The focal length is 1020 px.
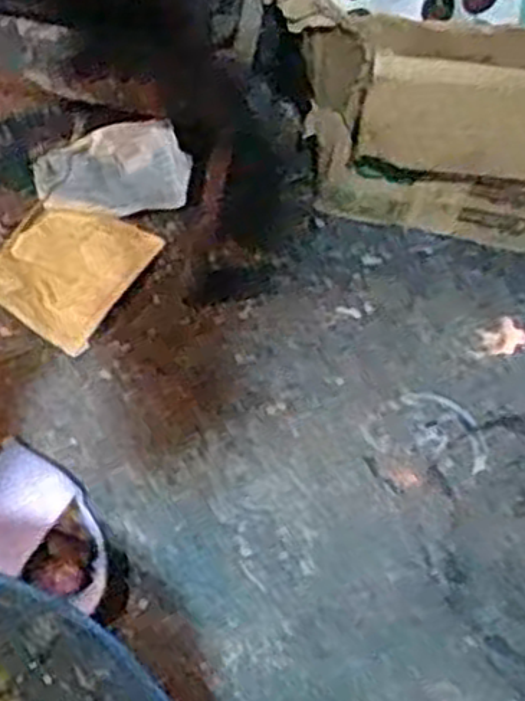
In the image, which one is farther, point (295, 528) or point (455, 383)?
point (455, 383)

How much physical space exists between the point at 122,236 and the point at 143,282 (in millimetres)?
64

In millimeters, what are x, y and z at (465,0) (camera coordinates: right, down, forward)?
(179, -310, 902)

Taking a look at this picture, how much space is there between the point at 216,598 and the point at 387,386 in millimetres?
262

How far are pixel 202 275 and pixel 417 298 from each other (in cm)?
21.8

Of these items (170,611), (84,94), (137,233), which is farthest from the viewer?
(137,233)

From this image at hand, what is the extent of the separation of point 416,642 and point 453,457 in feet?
0.576

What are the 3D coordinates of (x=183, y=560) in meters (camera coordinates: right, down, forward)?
(-0.065, 0.169, 0.836)

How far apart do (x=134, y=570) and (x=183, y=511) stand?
7.0 centimetres

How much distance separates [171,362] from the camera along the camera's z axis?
0.944 m

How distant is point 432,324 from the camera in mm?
1014

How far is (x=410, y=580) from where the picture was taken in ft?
2.804

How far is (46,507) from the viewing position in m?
0.798

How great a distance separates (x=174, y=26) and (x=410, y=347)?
0.374 m

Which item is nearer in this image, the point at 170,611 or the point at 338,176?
the point at 170,611

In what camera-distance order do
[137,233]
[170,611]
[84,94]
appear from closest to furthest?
[170,611], [84,94], [137,233]

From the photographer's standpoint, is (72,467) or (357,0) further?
(357,0)

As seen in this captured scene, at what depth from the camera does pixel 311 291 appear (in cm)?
101.7

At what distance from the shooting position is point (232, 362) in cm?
95.7

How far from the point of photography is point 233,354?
96.3 centimetres

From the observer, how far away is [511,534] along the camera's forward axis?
2.939 ft

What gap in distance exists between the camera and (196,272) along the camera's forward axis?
104.7cm

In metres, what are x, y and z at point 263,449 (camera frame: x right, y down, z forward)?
(0.000, 0.086, 0.907)
